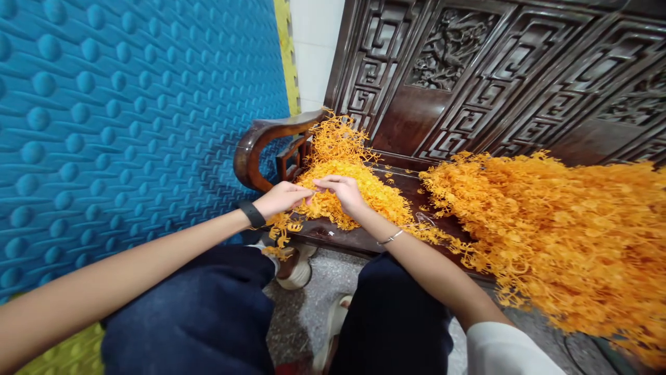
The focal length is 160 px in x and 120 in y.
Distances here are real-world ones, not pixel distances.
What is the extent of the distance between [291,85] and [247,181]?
542mm

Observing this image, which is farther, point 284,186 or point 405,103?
point 405,103

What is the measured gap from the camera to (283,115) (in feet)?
1.75

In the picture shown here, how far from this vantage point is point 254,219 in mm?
211

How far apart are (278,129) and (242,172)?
0.13 metres

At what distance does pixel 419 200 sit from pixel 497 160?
0.24 meters

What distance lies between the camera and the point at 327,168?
1.499ft

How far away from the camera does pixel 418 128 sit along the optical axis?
587mm

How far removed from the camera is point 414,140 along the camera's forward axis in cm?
62.8

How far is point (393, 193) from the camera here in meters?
0.46

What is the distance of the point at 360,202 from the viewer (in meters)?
0.26

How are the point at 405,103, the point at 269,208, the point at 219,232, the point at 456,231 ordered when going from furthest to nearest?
1. the point at 405,103
2. the point at 456,231
3. the point at 269,208
4. the point at 219,232

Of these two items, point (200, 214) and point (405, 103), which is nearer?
point (200, 214)

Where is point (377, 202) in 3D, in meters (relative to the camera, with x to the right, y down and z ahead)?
(0.127, 0.048, 0.428)

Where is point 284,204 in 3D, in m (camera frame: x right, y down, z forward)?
(-0.063, 0.030, 0.236)

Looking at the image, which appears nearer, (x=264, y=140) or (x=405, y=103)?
(x=264, y=140)

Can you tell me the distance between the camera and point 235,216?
0.20m

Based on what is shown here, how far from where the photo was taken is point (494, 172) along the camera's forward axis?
461 mm

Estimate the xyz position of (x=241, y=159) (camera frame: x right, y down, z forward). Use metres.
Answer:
(-0.127, -0.056, 0.240)

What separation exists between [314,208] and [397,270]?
0.23 m

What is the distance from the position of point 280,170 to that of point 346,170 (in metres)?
0.17

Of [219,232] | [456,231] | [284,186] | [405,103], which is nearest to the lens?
[219,232]

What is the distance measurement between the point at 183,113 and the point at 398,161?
69.1 centimetres
